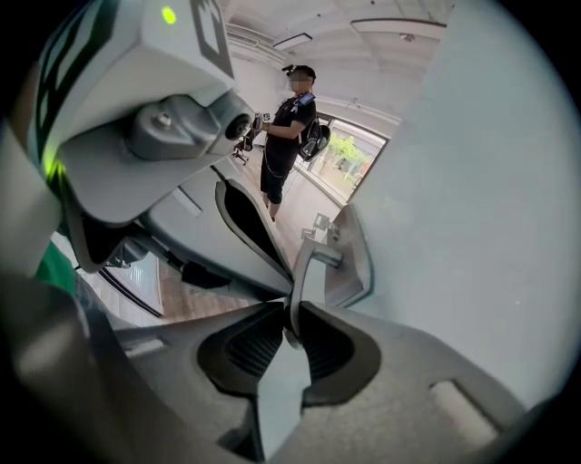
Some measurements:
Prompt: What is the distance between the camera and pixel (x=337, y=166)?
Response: about 3.27 metres

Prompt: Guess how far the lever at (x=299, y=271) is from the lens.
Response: about 0.11 metres

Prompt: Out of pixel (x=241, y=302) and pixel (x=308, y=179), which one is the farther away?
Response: pixel (x=308, y=179)

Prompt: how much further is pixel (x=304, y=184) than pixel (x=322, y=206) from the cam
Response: about 0.46 metres

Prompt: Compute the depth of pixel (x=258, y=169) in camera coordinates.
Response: about 2.80 metres

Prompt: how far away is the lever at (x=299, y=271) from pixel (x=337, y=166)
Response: about 3.75 metres

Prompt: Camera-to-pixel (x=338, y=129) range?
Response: about 2.98 metres

